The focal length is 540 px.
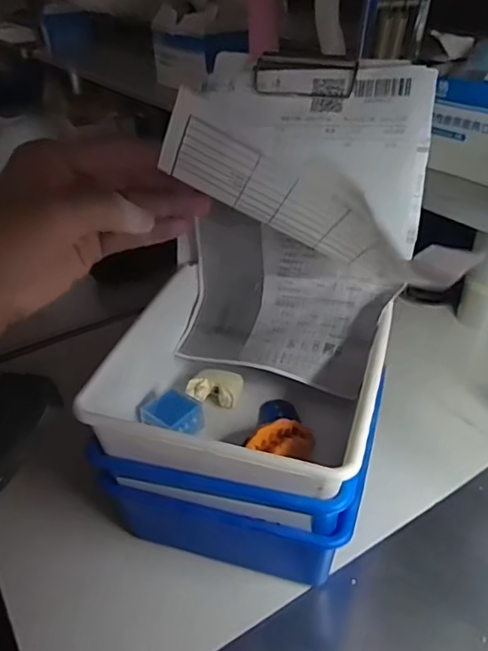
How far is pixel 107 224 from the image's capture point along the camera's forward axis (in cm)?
28.1

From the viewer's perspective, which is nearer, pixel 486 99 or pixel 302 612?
pixel 302 612

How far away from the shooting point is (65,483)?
40.3 centimetres

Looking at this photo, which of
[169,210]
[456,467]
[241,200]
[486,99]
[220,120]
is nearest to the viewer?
[241,200]

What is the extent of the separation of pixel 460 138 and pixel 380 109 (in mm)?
198

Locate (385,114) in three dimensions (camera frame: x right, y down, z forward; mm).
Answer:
(85, -126, 340)

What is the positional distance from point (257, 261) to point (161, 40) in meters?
0.679

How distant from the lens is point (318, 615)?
316 mm

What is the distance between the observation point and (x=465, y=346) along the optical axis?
56.6 cm

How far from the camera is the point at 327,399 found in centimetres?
37.5

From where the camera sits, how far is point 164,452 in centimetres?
28.1

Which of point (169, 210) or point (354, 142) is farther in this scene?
point (354, 142)

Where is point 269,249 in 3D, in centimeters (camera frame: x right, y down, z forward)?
(1.8, -5.3, 39.0)

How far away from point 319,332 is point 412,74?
166mm

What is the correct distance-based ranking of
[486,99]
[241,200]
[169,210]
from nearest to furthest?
[241,200] → [169,210] → [486,99]

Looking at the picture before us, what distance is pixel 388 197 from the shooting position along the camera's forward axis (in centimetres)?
34.4

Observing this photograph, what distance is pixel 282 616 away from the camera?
1.045 ft

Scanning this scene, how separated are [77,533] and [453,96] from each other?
0.477 m

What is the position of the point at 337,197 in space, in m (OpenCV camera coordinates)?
(0.041, -0.056, 0.245)

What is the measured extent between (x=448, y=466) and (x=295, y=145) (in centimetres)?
27.3

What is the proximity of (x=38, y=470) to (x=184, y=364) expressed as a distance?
136 mm

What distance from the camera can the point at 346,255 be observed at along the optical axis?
0.911 feet

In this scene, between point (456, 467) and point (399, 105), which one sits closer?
point (399, 105)
